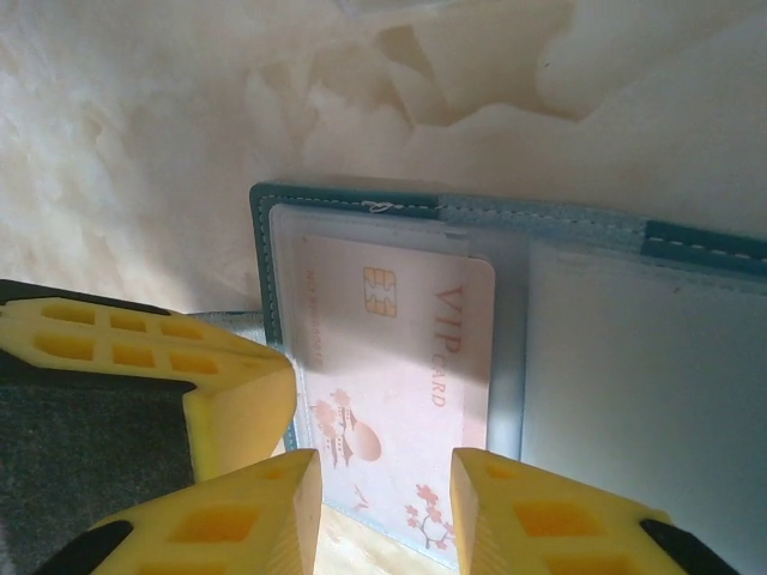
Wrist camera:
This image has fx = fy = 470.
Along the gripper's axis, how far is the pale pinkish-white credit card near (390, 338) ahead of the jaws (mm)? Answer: 33 mm
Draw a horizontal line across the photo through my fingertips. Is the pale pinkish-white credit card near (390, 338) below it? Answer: no
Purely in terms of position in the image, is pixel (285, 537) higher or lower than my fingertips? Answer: lower
